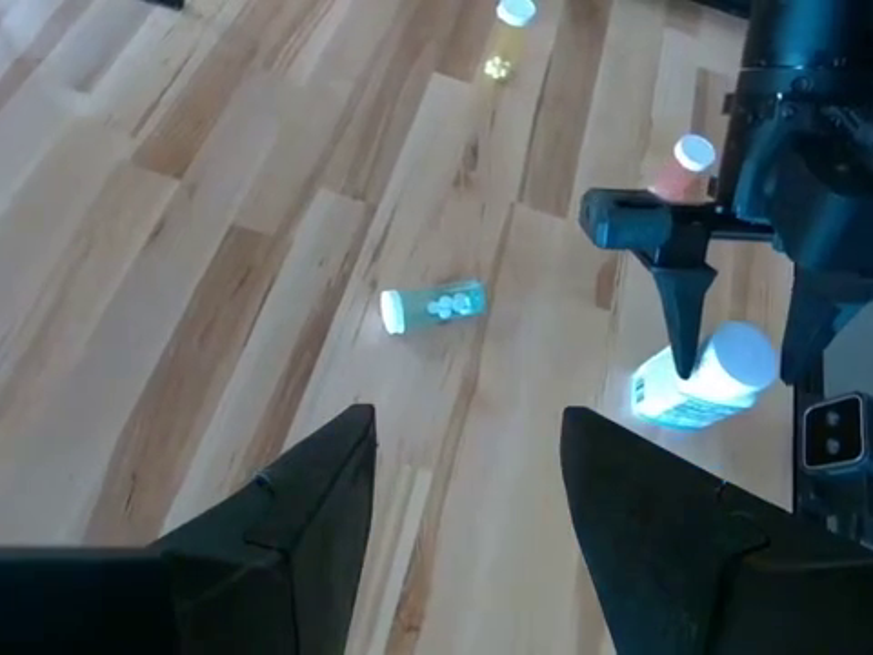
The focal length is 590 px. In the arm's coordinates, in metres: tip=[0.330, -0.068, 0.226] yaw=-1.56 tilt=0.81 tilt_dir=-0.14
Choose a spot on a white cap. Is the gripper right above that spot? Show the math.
White cap: pixel (695, 153)
Where the gripper would land: (378, 558)
Error right in the picture ≈ 0.204 m
Error up in the picture ≈ 0.255 m
Picture right, in the arm's axes = (cos(yaw), sin(yaw)) = (cos(-1.56), sin(-1.56)) = (0.011, -1.000)
Picture up, in the arm's axes = (-sin(yaw), cos(yaw)) = (1.000, 0.011)
Move = error right × picture right + error up × picture up = 0.204 × (0.011, -1.000) + 0.255 × (1.000, 0.011) = (0.257, -0.201) m
Goal = tip + move = (0.330, -0.068) + (0.257, -0.201) = (0.587, -0.269) m
Length of the move = √(0.257² + (-0.201)²) = 0.326 m
Lined up (within 0.02 m)? 0.326 ≥ 0.02, so no
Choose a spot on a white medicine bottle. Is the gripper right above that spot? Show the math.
White medicine bottle: pixel (679, 403)
Where the gripper would land: (378, 558)
Error right in the picture ≈ 0.169 m
Error up in the picture ≈ 0.082 m
Picture right, in the arm's axes = (cos(yaw), sin(yaw)) = (cos(-1.56), sin(-1.56)) = (0.011, -1.000)
Picture up, in the arm's axes = (-sin(yaw), cos(yaw)) = (1.000, 0.011)
Move = error right × picture right + error up × picture up = 0.169 × (0.011, -1.000) + 0.082 × (1.000, 0.011) = (0.084, -0.168) m
Goal = tip + move = (0.330, -0.068) + (0.084, -0.168) = (0.414, -0.236) m
Length of the move = √(0.084² + (-0.168)²) = 0.188 m
Lined up (within 0.02 m)? 0.188 ≥ 0.02, so no
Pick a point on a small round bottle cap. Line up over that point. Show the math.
Small round bottle cap: pixel (391, 299)
Where the gripper would land: (378, 558)
Error right in the picture ≈ 0.002 m
Error up in the picture ≈ 0.149 m
Picture right, in the arm's axes = (cos(yaw), sin(yaw)) = (cos(-1.56), sin(-1.56)) = (0.011, -1.000)
Picture up, in the arm's axes = (-sin(yaw), cos(yaw)) = (1.000, 0.011)
Move = error right × picture right + error up × picture up = 0.002 × (0.011, -1.000) + 0.149 × (1.000, 0.011) = (0.149, 0.000) m
Goal = tip + move = (0.330, -0.068) + (0.149, 0.000) = (0.479, -0.068) m
Length of the move = √(0.149² + 0.000²) = 0.149 m
Already lined up (within 0.02 m)? 0.149 ≥ 0.02, so no
